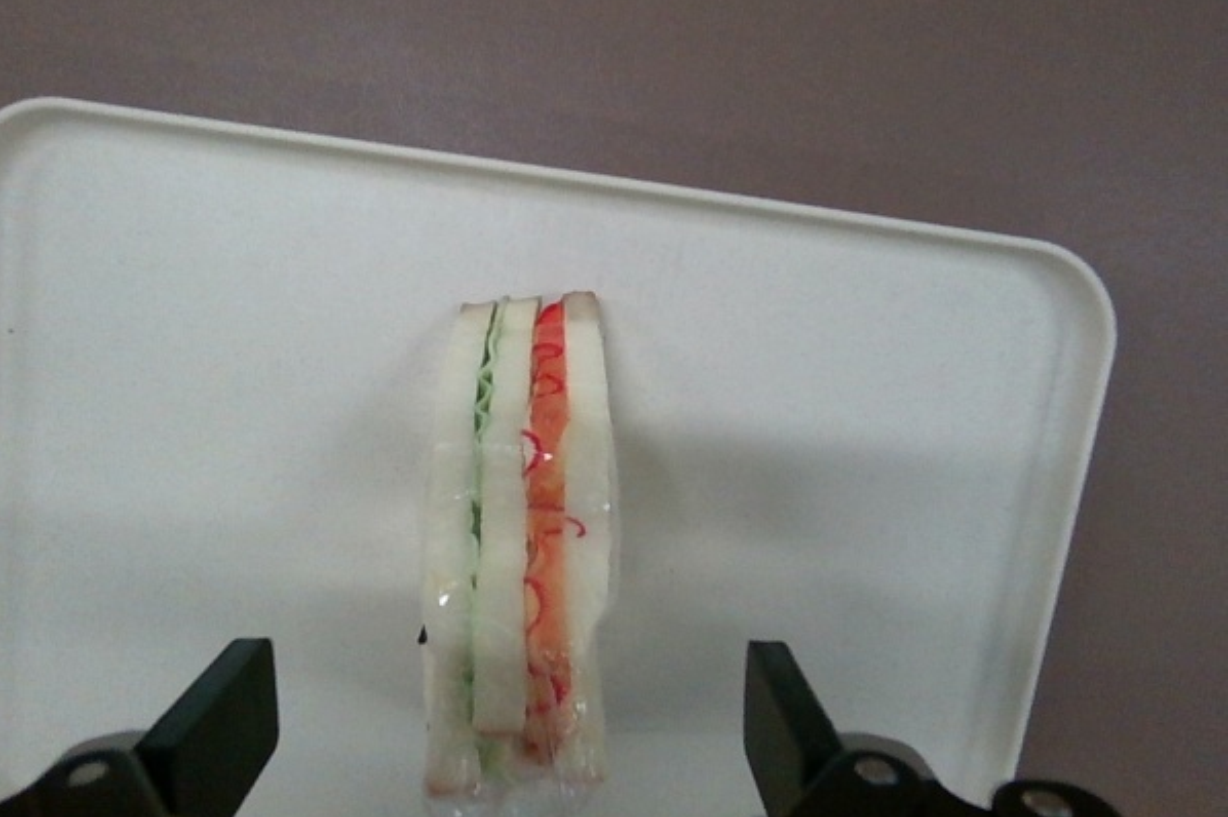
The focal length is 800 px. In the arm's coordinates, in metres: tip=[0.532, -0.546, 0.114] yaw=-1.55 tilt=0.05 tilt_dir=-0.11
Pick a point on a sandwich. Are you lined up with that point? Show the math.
Sandwich: pixel (516, 563)
Going straight down, the gripper lands at: (527, 581)
Error right in the picture ~ -0.003 m
Error up in the picture ~ 0.004 m
Picture right, in the arm's axes = (cos(yaw), sin(yaw)) = (cos(-1.55), sin(-1.55)) = (0.021, -1.000)
Picture up, in the arm's axes = (-sin(yaw), cos(yaw)) = (1.000, 0.021)
Move = error right * picture right + error up * picture up = -0.003 * (0.021, -1.000) + 0.004 * (1.000, 0.021) = (0.004, 0.003) m
Target = tip + move = (0.532, -0.546) + (0.004, 0.003) = (0.536, -0.543) m
Distance to move = sqrt(0.004**2 + 0.003**2) = 0.005 m
Lined up (within 0.02 m)? 0.005 < 0.02, so yes
